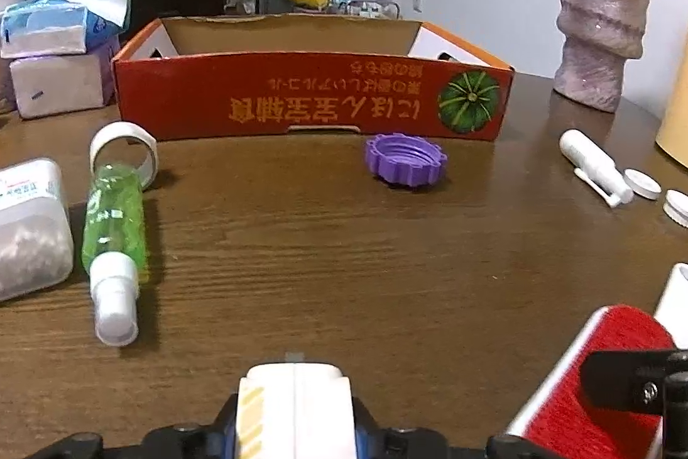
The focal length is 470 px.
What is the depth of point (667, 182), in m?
0.382
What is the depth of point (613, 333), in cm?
17.3
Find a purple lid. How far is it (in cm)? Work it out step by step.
Pixel: (404, 160)
Edges: (364, 154), (446, 169)
Span in the image = √((446 − 364)² + (169 − 154)²) = 83 px
Physical span ≈ 5.7 cm
Depth = focal length × physical span / span in the image = 470 × 5.7 / 83 = 32.3 cm
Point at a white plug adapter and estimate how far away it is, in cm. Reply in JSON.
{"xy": [294, 432], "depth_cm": 11.4}
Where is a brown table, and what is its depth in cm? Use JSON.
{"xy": [362, 282], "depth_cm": 23.9}
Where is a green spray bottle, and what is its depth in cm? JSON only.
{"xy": [114, 237], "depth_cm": 21.5}
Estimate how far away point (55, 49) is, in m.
0.380
